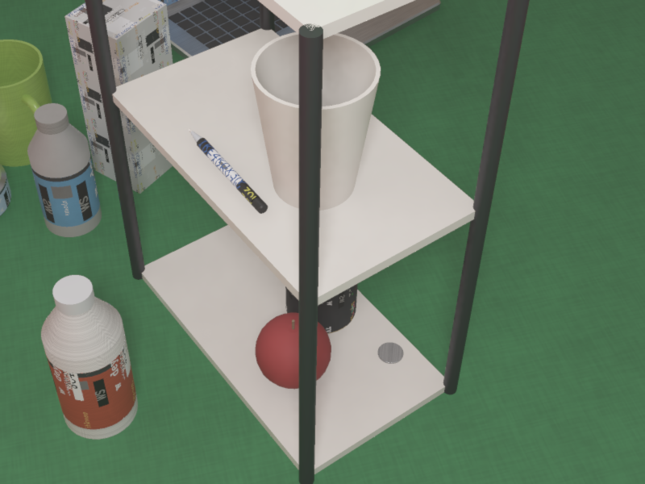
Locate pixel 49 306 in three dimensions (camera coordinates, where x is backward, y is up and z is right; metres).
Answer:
(-0.991, -0.061, -0.259)

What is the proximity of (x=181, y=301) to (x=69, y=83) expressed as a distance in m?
0.378

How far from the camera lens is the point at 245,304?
3.233 feet

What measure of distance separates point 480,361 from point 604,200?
0.866ft

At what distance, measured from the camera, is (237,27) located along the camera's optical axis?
128.7cm

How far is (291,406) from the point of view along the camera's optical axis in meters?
0.906

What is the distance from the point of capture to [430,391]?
92.0cm

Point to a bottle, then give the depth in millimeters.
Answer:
(89,360), 813 millimeters

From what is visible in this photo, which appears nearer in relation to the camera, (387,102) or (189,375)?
(189,375)

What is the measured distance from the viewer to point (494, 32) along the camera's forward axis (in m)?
1.310

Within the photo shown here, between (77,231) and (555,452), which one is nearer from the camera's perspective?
(555,452)

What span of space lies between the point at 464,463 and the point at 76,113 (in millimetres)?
606

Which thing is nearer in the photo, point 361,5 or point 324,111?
point 361,5

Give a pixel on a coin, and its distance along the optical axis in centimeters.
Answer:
(390, 352), 94.6 centimeters

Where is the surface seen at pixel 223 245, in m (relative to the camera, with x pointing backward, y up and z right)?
(-1.038, -0.004, -0.098)

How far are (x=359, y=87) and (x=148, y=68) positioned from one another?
1.123ft

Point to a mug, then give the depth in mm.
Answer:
[19,98], 1066 mm

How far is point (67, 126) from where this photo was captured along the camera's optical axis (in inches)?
38.60

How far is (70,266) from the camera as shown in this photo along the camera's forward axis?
1.026 m

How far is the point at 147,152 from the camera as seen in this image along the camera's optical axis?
107.6 cm
